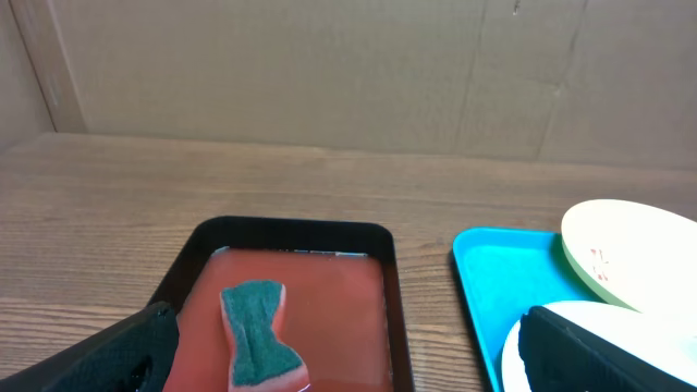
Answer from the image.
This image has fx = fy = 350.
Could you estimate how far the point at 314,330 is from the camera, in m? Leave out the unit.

0.287

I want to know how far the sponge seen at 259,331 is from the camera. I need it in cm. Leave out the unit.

25.3

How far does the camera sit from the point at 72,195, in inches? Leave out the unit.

17.7

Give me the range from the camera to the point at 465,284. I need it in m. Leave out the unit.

0.326

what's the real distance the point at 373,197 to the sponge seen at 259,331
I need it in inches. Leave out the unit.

10.5

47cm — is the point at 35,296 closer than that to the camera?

Yes.

